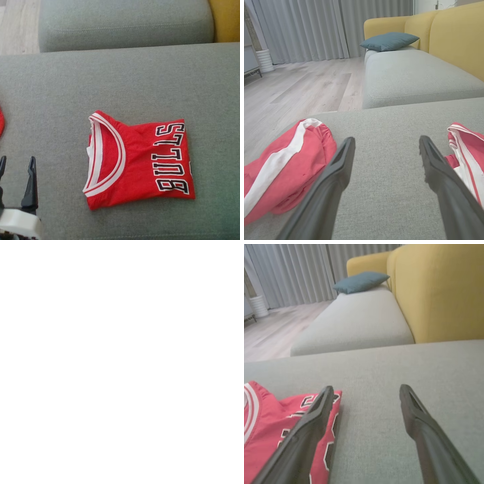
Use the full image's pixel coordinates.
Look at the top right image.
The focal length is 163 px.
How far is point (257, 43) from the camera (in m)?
2.637
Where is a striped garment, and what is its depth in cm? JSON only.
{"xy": [272, 176], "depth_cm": 21.9}
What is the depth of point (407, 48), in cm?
170.7
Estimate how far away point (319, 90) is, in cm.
180.5
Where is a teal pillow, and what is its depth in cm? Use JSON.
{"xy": [388, 40], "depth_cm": 160.5}
